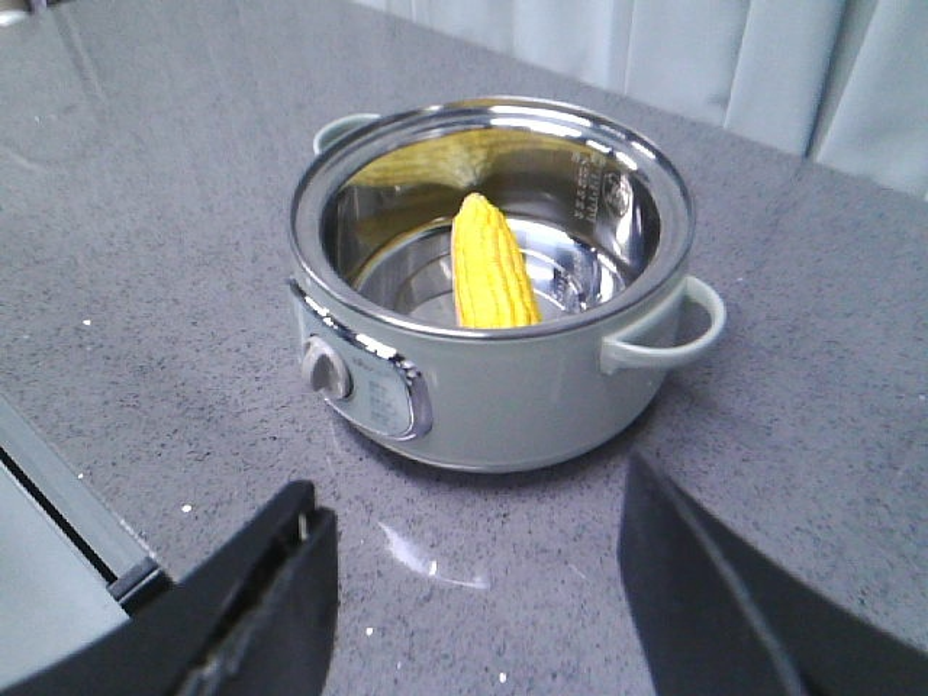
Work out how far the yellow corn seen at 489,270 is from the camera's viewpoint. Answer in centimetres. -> Depth: 43.9 cm.
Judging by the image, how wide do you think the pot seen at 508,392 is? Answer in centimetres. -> Approximately 21.5 cm.
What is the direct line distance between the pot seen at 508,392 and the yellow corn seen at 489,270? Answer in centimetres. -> The distance is about 10.2 cm.
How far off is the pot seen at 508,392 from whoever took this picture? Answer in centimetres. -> 36.3 cm, roughly.
